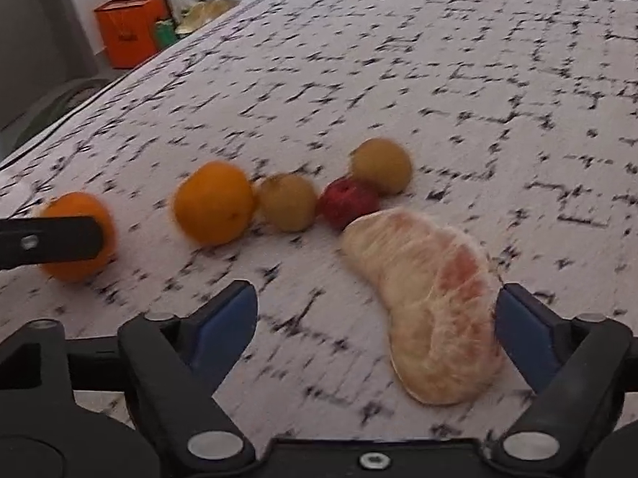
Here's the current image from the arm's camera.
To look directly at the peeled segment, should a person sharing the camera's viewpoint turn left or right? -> right
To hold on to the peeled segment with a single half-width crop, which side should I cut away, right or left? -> left
